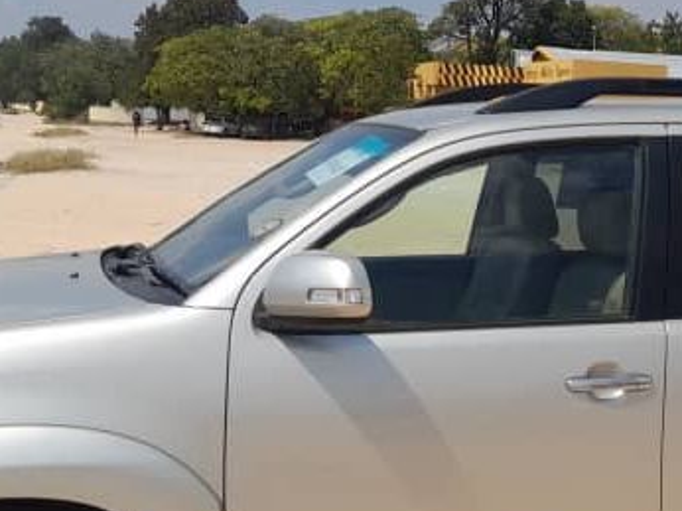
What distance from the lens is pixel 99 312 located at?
3.51 meters

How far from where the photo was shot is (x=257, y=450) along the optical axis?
11.1 feet

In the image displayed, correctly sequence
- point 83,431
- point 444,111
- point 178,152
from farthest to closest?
point 178,152 → point 444,111 → point 83,431

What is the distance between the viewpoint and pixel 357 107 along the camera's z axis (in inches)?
2807

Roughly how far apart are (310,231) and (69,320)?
64 cm

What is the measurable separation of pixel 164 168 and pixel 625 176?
37541mm

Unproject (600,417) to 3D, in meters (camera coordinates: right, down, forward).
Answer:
(0.67, 0.42, 3.48)

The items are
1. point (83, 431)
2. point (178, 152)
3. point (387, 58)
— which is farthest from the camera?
point (387, 58)

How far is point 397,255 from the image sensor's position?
12.6ft

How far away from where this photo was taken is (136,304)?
3565mm

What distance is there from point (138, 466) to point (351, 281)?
2.23ft

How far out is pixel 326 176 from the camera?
393cm

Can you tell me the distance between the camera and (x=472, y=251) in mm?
3934

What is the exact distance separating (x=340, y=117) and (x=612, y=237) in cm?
7261

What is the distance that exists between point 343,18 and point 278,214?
79.1 metres

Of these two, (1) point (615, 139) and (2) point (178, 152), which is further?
(2) point (178, 152)

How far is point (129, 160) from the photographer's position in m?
45.6

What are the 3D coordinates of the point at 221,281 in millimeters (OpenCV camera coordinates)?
(-300, 67, 3514)

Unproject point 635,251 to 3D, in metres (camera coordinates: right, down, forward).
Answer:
(0.80, -0.01, 3.65)

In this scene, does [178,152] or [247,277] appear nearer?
[247,277]

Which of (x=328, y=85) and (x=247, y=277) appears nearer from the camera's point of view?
(x=247, y=277)

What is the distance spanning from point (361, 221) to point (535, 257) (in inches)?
19.6

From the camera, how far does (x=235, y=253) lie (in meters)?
3.71
